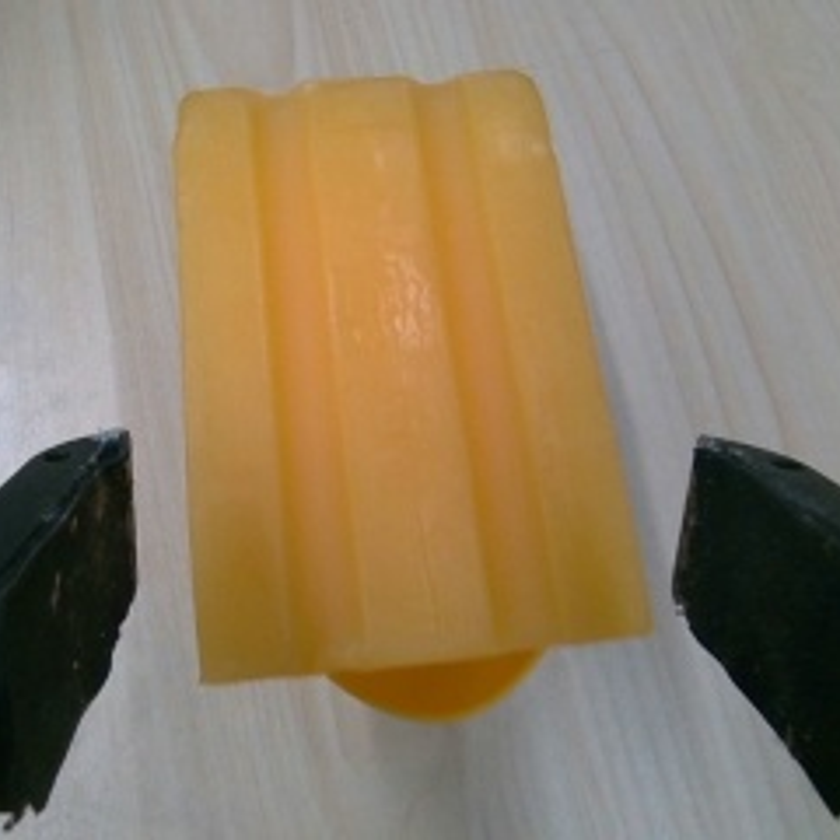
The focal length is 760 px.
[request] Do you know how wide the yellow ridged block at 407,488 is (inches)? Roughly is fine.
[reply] Approximately 3 inches.
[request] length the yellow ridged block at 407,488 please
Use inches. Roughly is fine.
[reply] Approximately 5 inches.
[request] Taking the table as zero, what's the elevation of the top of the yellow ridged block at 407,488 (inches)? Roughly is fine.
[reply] Approximately 3 inches.
